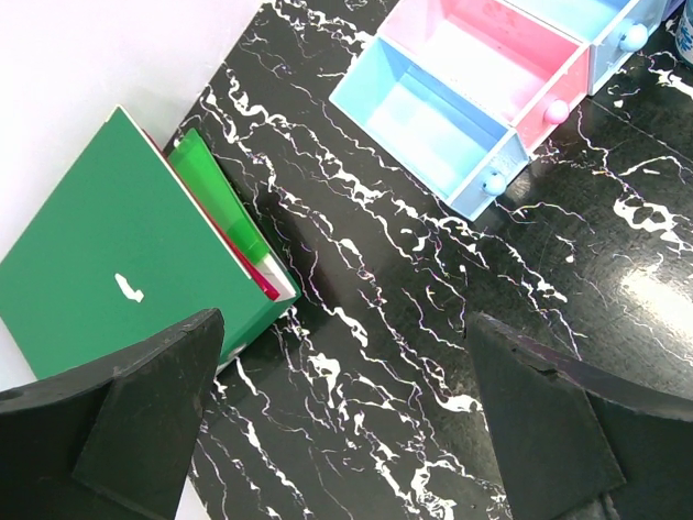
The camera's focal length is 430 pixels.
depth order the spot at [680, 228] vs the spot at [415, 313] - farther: The spot at [415, 313].
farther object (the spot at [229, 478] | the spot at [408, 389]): The spot at [229, 478].
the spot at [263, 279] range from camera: 16.5 inches.
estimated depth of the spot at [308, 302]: 18.6 inches.
